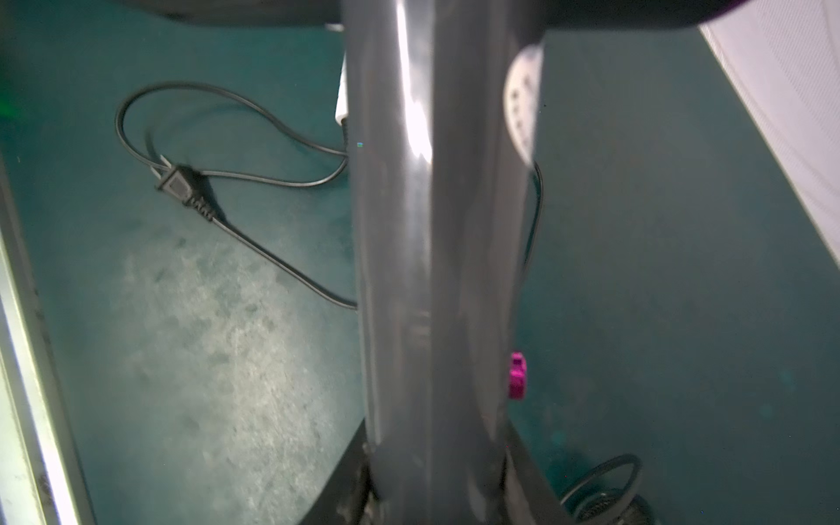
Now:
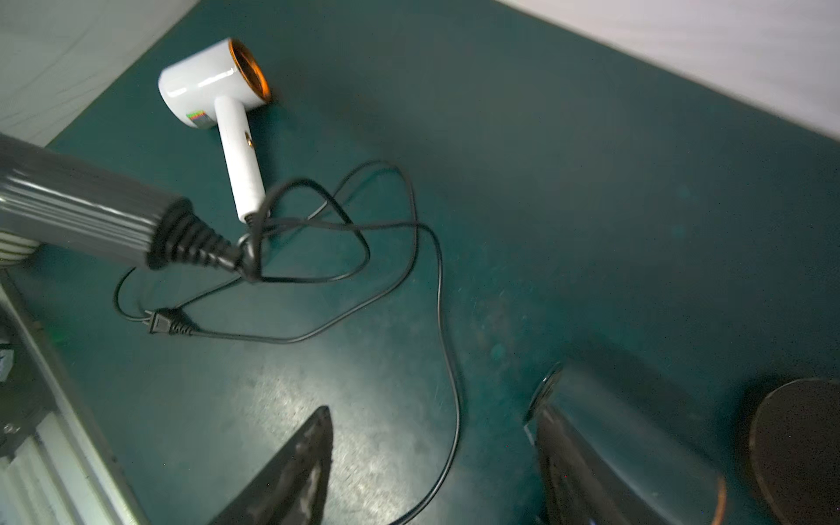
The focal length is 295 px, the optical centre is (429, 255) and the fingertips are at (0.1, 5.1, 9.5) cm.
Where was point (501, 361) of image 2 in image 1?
[558, 449]
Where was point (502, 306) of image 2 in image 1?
[582, 393]
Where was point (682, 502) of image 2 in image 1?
out of view
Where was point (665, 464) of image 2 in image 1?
out of view
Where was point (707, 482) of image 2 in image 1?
out of view
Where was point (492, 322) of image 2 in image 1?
[565, 404]
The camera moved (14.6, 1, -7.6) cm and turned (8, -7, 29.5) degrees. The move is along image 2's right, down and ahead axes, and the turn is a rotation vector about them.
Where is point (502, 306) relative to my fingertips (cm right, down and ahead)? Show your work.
In image 1: (582, 393)
Lens distortion: small
With the camera's turn undone = (582, 393) rotated by (-8, 7, -29.5) degrees = (710, 339)
Parallax in x = 710 - 502 = 208 px
Pixels from centre = 710 - 429 = 281 px
Depth = (focal length * move right - pixels from centre * move ahead) / parallax = (295 * 14.6 - 281 * (-7.6)) / 208 = (4307 - (-2135.6)) / 208 = 6442.6 / 208 = 31.0 cm
Right of the camera ~ 7.6 cm
Down from the camera ~ 5.0 cm
Offset = (right, down, depth) - fingertips = (7.6, 5.0, 31.0) - (0.1, 5.1, 9.5) = (7.5, -0.1, 21.5) cm
Between the fingers? no
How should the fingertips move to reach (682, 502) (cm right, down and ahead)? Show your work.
In image 1: out of view, so can't triangulate
Depth by eye ~ 19.5 cm
Right of the camera ~ 16.6 cm
Down from the camera ~ 15.3 cm
Offset = (right, down, depth) - fingertips = (16.6, 15.3, 19.5) - (0.1, 5.1, 9.5) = (16.5, 10.2, 10.0) cm
Between the fingers? no
